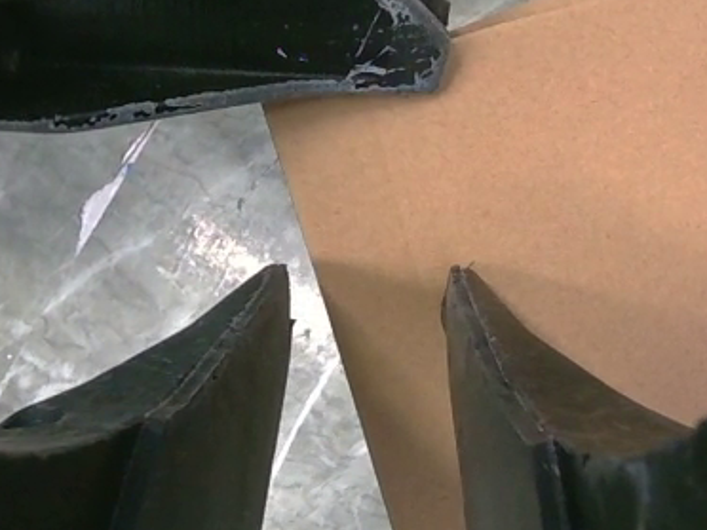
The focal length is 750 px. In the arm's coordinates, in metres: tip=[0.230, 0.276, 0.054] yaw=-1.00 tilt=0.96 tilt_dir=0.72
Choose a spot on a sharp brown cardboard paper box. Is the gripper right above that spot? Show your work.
Sharp brown cardboard paper box: at (616, 154)
Spot straight below the gripper: (374, 283)
Offset right in the picture ≈ 0.049 m
Offset up in the picture ≈ 0.027 m
Picture right, in the arm's axes = (cos(yaw), sin(yaw)) = (cos(-1.00), sin(-1.00)) = (0.540, -0.841)
Picture up, in the arm's axes = (-sin(yaw), cos(yaw)) = (0.841, 0.540)
Move = offset right · picture right + offset up · picture up = 0.049 · (0.540, -0.841) + 0.027 · (0.841, 0.540) = (0.049, -0.027) m
Goal = tip + move = (0.230, 0.276) + (0.049, -0.027) = (0.279, 0.249) m
Distance to move = √(0.049² + (-0.027)²) = 0.056 m
Lined up (within 0.02 m)? 0.056 ≥ 0.02, so no
